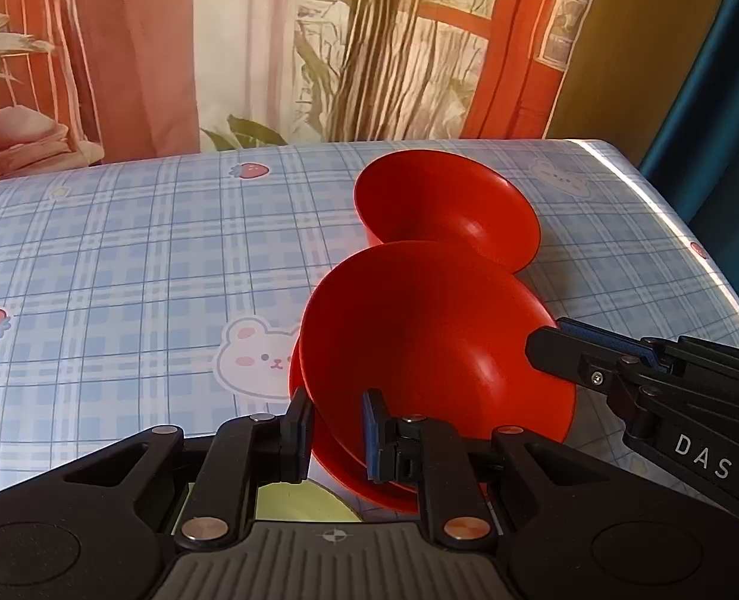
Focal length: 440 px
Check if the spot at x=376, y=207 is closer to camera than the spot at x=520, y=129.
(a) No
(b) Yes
(b) Yes
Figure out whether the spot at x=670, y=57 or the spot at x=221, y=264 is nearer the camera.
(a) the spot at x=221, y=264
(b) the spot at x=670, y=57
(a) the spot at x=221, y=264
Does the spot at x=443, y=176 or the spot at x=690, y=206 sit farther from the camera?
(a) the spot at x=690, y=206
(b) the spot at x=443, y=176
(a) the spot at x=690, y=206
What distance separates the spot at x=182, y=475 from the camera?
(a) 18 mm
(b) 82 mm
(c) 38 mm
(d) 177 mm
(b) 82 mm
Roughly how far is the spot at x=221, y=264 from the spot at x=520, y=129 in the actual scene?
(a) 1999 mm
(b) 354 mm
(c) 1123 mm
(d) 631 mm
(b) 354 mm
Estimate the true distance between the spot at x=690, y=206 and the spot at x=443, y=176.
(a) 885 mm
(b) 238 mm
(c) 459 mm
(c) 459 mm
